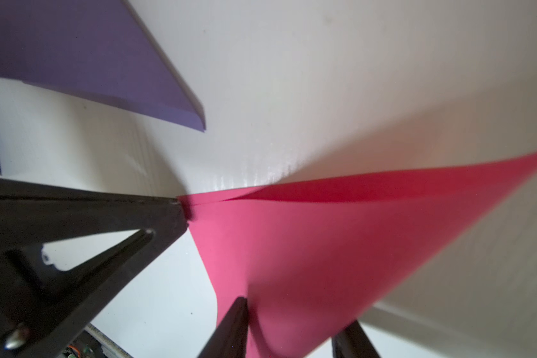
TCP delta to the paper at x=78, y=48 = 7.9 centimetres left, 9.6 centimetres up and 3.1 centimetres forward.
